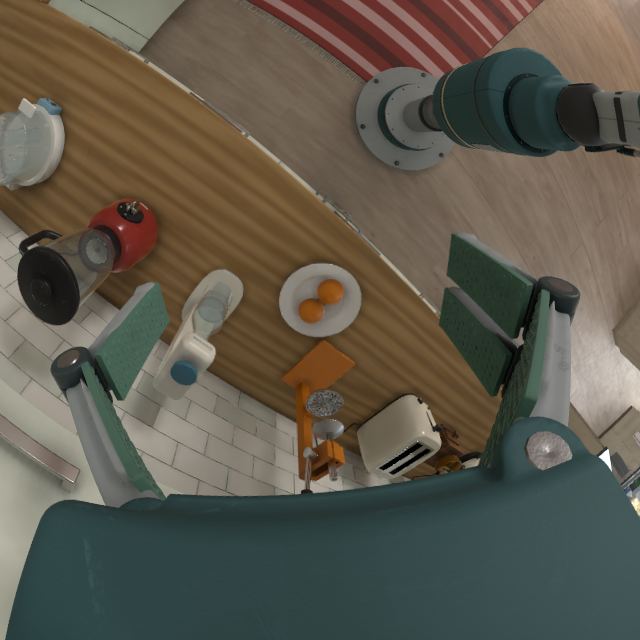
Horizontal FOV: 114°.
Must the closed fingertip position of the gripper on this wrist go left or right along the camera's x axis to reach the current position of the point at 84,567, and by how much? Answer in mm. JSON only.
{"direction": "left", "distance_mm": 26}

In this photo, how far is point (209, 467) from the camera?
711 mm

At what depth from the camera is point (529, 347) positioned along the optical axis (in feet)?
0.267

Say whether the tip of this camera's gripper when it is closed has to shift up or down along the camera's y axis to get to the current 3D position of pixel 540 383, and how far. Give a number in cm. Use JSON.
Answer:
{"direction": "down", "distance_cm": 3.1}

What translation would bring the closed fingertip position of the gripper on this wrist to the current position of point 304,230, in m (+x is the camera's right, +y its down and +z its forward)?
(-0.030, -0.203, 0.594)

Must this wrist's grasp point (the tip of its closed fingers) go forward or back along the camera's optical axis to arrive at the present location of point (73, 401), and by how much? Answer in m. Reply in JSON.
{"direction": "back", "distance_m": 0.084}

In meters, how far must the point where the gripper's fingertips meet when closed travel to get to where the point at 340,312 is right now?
0.714

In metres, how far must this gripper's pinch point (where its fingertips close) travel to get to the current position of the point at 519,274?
0.109

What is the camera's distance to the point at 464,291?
15.8 cm

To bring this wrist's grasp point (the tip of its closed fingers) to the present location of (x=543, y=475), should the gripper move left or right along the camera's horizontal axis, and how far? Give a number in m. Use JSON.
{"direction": "right", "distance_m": 0.045}

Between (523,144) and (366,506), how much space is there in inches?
33.75

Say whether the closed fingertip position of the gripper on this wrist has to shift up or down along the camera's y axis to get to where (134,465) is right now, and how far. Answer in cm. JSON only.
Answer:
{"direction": "down", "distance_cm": 5.3}

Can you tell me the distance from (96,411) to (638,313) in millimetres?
3741

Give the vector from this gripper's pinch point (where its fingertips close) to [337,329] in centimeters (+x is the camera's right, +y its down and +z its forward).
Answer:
(5.7, 4.3, 72.8)

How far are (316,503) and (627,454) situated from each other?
5.423 metres

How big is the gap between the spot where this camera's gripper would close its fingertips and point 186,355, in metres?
0.456

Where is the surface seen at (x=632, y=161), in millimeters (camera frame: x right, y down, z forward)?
(2448, -1242, 1442)

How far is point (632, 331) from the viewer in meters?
2.042

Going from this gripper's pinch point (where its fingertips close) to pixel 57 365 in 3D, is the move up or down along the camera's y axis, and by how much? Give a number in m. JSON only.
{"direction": "down", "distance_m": 0.035}

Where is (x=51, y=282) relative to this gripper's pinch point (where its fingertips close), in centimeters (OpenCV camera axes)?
(-43.2, -4.5, 22.3)
